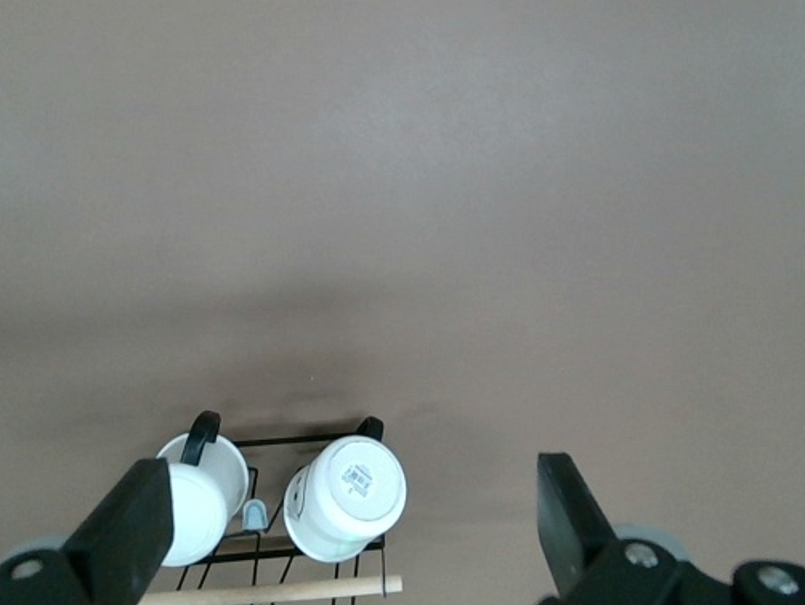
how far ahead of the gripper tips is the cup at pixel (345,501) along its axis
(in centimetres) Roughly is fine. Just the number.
34

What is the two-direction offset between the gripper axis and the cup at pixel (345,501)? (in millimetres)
30 to the left; 204 down

